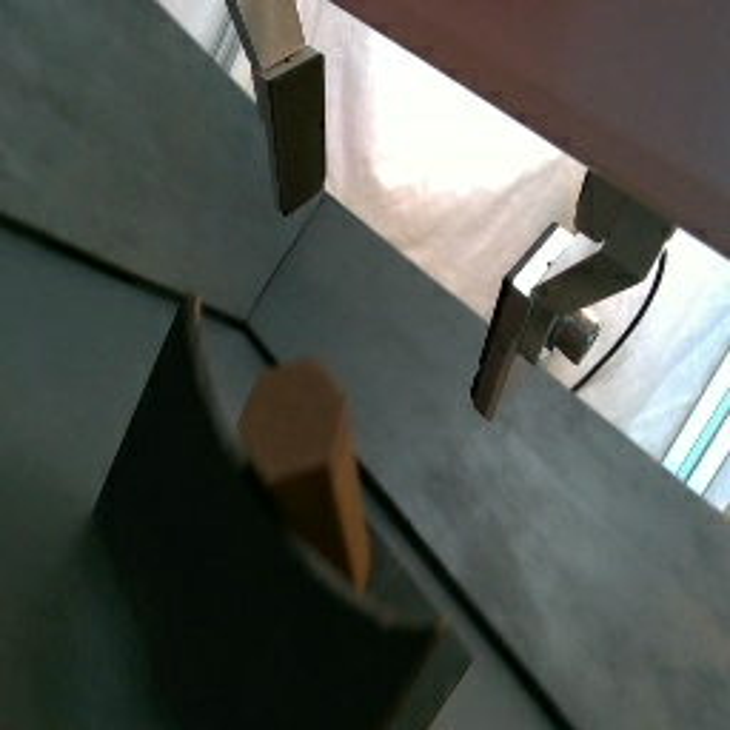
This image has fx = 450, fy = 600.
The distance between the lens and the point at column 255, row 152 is 0.50 meters.
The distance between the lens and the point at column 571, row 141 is 0.07 meters.
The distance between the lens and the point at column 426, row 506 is 0.35 meters.
